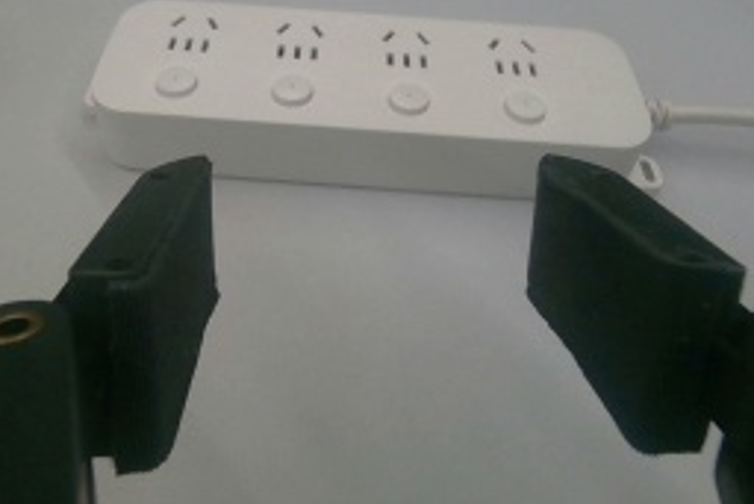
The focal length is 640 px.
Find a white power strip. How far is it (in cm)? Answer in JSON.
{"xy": [313, 95], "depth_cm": 23.0}
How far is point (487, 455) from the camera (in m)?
0.18
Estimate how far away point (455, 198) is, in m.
0.24
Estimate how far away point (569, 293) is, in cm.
9.2
